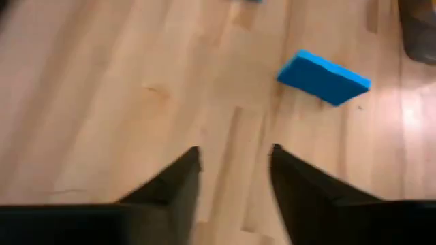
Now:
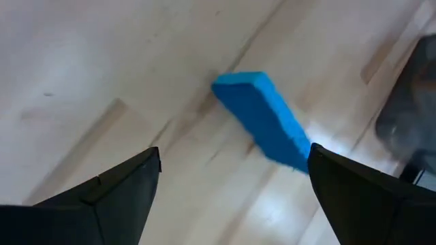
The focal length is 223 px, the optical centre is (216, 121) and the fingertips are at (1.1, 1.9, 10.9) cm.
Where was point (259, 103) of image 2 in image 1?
[311, 66]
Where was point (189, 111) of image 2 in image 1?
[273, 97]
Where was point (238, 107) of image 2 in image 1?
[299, 79]
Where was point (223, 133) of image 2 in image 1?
[298, 103]
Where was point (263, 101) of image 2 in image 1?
[313, 64]
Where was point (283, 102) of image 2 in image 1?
[325, 60]
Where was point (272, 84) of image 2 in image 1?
[310, 51]
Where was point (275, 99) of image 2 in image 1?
[319, 60]
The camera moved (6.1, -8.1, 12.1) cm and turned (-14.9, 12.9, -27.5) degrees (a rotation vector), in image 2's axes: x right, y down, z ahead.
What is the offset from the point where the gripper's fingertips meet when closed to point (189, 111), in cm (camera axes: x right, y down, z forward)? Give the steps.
Same point in image 1: (273, 97)
Lens distortion: small
Corrected for the turn = (273, 97) rotated by (14.9, -12.9, 27.5) degrees = (243, 58)
Shift in x = 243 - 189 = 54 px
Pixels from centre = 243 - 216 = 27 px
Depth = (focal length × move right - pixels from centre × move ahead) / shift = (223 × 6.1 - 27 × 12.1) / 54 = (1360.3 - 326.7) / 54 = 1033.6 / 54 = 19.1 cm
Right of the camera = (x - centre x) × depth / focal length = (189 - 216) × 19.1 / 223 = -2.3 cm
Down from the camera = (y - centre y) × depth / focal length = (111 - 121) × 19.1 / 223 = -0.9 cm
Offset = (right, down, depth) - fingertips = (-2.3, -0.9, 19.1) - (1.1, 1.9, 10.9) = (-3.4, -2.8, 8.2) cm
Would the fingertips close on that exact spot? no
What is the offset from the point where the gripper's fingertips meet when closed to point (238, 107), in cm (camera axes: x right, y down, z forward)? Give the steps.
Same point in image 1: (299, 79)
Lens distortion: small
Corrected for the turn = (299, 79) rotated by (14.9, -12.9, 27.5) degrees = (274, 54)
Shift in y = 54 - 107 = -53 px
Pixels from centre = 54 - 121 = -67 px
Depth = (focal length × move down - pixels from centre × move ahead) / shift = (223 × (-8.1) - (-67) × 12.1) / (-53) = (-1806.3 - (-810.7)) / (-53) = -995.6 / (-53) = 18.8 cm
Right of the camera = (x - centre x) × depth / focal length = (238 - 216) × 18.8 / 223 = 1.9 cm
Down from the camera = (y - centre y) × depth / focal length = (107 - 121) × 18.8 / 223 = -1.2 cm
Offset = (right, down, depth) - fingertips = (1.9, -1.2, 18.8) - (1.1, 1.9, 10.9) = (0.8, -3.1, 7.9) cm
Would the fingertips close on that exact spot? no
